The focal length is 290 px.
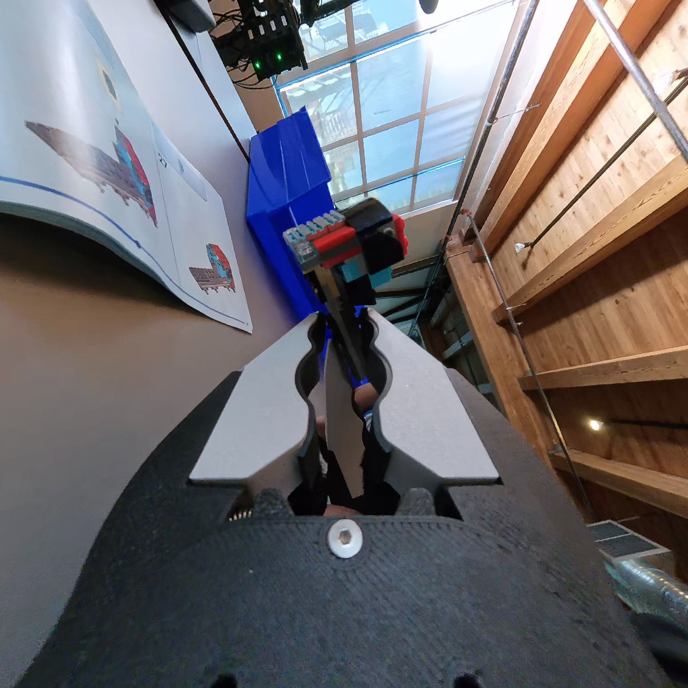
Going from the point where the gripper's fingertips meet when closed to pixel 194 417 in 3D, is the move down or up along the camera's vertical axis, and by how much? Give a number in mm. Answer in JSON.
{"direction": "down", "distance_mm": 36}

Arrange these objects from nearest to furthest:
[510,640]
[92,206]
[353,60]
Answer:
[510,640], [92,206], [353,60]

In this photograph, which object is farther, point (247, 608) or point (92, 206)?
point (92, 206)

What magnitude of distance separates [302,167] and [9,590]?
1.254 ft

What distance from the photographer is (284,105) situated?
257.2 centimetres

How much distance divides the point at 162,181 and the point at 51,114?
0.286 ft

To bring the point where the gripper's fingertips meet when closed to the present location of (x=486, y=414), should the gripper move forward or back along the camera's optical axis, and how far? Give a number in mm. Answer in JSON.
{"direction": "back", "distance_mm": 74}

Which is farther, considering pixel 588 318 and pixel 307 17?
pixel 588 318

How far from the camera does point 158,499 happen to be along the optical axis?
60 millimetres

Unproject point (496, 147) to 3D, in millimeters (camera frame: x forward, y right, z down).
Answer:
(3590, 1892, -2440)

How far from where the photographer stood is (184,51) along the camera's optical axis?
0.972 feet

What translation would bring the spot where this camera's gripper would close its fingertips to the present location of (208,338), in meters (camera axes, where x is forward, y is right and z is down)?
(0.025, -0.083, 0.013)

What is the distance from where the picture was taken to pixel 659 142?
221.3 cm

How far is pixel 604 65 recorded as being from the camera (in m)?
2.236

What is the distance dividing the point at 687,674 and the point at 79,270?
19.27 inches

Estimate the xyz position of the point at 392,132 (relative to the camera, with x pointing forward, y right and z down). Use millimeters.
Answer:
(3161, 536, -2317)

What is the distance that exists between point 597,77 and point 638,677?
3743 millimetres

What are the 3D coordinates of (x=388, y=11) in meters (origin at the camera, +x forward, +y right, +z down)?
(2.173, 0.339, -2.502)

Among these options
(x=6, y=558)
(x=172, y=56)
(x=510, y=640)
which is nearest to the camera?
(x=510, y=640)

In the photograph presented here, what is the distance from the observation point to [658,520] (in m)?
3.187

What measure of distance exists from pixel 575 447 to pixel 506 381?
1.275m

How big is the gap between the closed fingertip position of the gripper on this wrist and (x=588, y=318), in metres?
4.358

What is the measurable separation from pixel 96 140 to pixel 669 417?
426.1 cm

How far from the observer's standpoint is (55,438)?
8.3 cm

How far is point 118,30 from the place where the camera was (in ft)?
0.585

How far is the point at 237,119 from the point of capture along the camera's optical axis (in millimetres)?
423

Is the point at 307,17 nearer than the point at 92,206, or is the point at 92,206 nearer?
the point at 92,206
